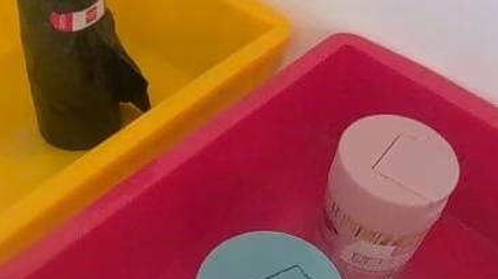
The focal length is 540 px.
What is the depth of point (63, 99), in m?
0.274
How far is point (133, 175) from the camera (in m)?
0.213
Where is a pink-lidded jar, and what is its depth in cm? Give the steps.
Position in the image: (394, 173)
Opposite edges: (328, 179), (427, 231)
Apparent size = √((427 − 328)² + (231 − 179)²) = 112 px
Real size ≈ 4.5 cm
Distance from the camera = focal length × real size / apparent size = 540 × 4.5 / 112 = 21.7 cm
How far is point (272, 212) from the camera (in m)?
0.287
